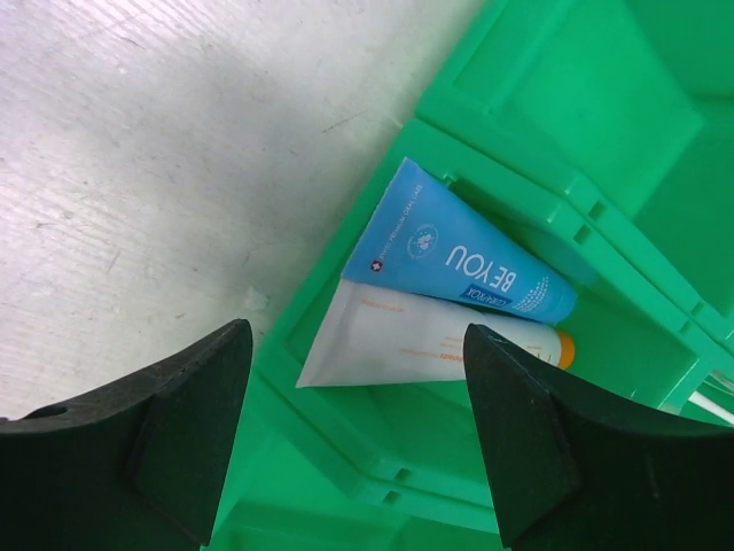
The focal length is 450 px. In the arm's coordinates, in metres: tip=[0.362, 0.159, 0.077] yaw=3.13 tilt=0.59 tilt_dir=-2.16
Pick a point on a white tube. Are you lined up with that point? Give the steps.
White tube: pixel (381, 335)
Spot straight below the gripper: (322, 284)
Offset right in the picture ≈ 0.019 m
Offset up in the picture ≈ -0.017 m
Picture right, in the arm's axes = (cos(yaw), sin(yaw)) = (cos(3.13), sin(3.13)) = (-1.000, 0.012)
Picture up, in the arm's axes = (-sin(yaw), cos(yaw)) = (-0.012, -1.000)
Move = offset right · picture right + offset up · picture up = 0.019 · (-1.000, 0.012) + (-0.017) · (-0.012, -1.000) = (-0.019, 0.017) m
New position = tip + move = (0.362, 0.159) + (-0.019, 0.017) = (0.343, 0.176) m
Length of the move = √((-0.019)² + 0.017²) = 0.025 m
Lined up (within 0.02 m)? 0.025 ≥ 0.02, so no
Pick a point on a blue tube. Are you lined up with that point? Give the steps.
Blue tube: pixel (424, 243)
Spot straight below the gripper: (322, 284)
Offset right in the picture ≈ 0.035 m
Offset up in the picture ≈ 0.020 m
Picture right, in the arm's axes = (cos(yaw), sin(yaw)) = (cos(3.13), sin(3.13)) = (-1.000, 0.012)
Picture up, in the arm's axes = (-sin(yaw), cos(yaw)) = (-0.012, -1.000)
Move = offset right · picture right + offset up · picture up = 0.035 · (-1.000, 0.012) + 0.020 · (-0.012, -1.000) = (-0.035, -0.020) m
New position = tip + move = (0.362, 0.159) + (-0.035, -0.020) = (0.327, 0.139) m
Length of the move = √((-0.035)² + (-0.020)²) = 0.040 m
Lined up (within 0.02 m)? 0.040 ≥ 0.02, so no
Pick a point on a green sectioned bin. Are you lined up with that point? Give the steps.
Green sectioned bin: pixel (600, 98)
Spot straight below the gripper: (322, 284)
Offset right in the picture ≈ 0.160 m
Offset up in the picture ≈ 0.073 m
Picture right, in the arm's axes = (cos(yaw), sin(yaw)) = (cos(3.13), sin(3.13)) = (-1.000, 0.012)
Picture up, in the arm's axes = (-sin(yaw), cos(yaw)) = (-0.012, -1.000)
Move = offset right · picture right + offset up · picture up = 0.160 · (-1.000, 0.012) + 0.073 · (-0.012, -1.000) = (-0.161, -0.071) m
New position = tip + move = (0.362, 0.159) + (-0.161, -0.071) = (0.201, 0.088) m
Length of the move = √((-0.161)² + (-0.071)²) = 0.176 m
Lined up (within 0.02 m)? 0.176 ≥ 0.02, so no
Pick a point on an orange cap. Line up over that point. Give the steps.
Orange cap: pixel (567, 343)
Spot straight below the gripper: (322, 284)
Offset right in the picture ≈ 0.145 m
Offset up in the picture ≈ -0.058 m
Picture right, in the arm's axes = (cos(yaw), sin(yaw)) = (cos(3.13), sin(3.13)) = (-1.000, 0.012)
Picture up, in the arm's axes = (-sin(yaw), cos(yaw)) = (-0.012, -1.000)
Move = offset right · picture right + offset up · picture up = 0.145 · (-1.000, 0.012) + (-0.058) · (-0.012, -1.000) = (-0.144, 0.060) m
New position = tip + move = (0.362, 0.159) + (-0.144, 0.060) = (0.218, 0.219) m
Length of the move = √((-0.144)² + 0.060²) = 0.156 m
Already lined up (within 0.02 m)? 0.156 ≥ 0.02, so no
